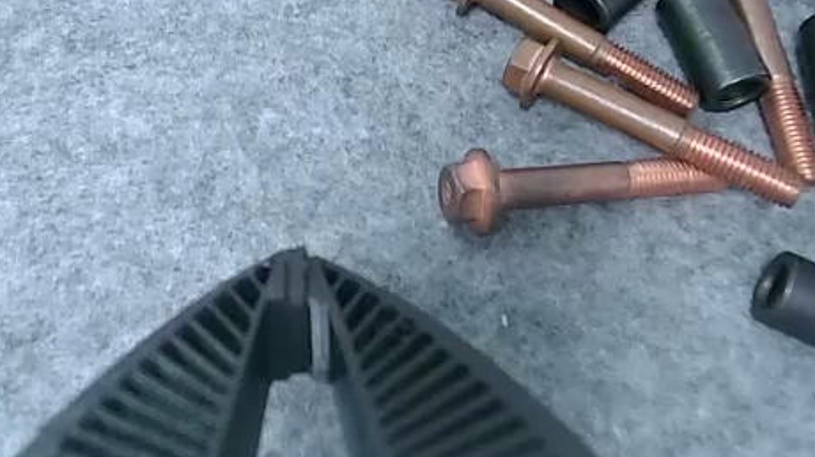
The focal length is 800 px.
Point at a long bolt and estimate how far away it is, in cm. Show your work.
Position in the image: (537, 73)
Opposite edges: (510, 58), (760, 195)
Span in pixels = √((760 - 510)² + (195 - 58)²) = 285 px
True span ≈ 6.9 cm
Distance = focal length · true span / span in pixels = 800 · 6.9 / 285 = 19.4 cm
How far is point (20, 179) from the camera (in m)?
0.19
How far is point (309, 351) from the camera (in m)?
0.12
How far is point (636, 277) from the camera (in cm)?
19.2
